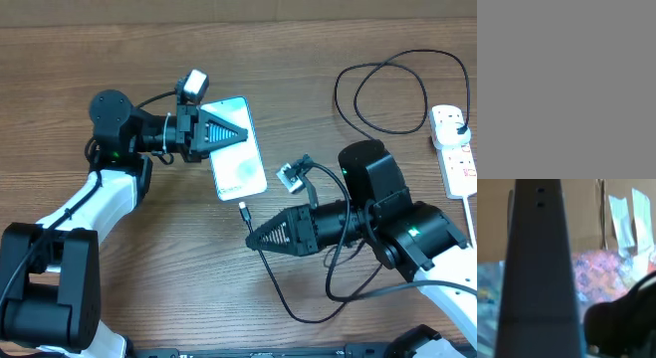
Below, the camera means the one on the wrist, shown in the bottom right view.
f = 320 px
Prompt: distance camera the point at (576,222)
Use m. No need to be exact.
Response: 0.95 meters, roughly.

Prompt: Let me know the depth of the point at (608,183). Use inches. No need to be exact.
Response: Estimated at 36 inches.

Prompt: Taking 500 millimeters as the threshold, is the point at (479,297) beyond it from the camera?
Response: yes

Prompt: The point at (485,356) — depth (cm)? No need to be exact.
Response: Roughly 120 centimeters.

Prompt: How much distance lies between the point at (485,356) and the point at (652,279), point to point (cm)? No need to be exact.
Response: 104 centimeters or so.

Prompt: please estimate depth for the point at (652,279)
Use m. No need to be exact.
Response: I'd estimate 0.30 meters.

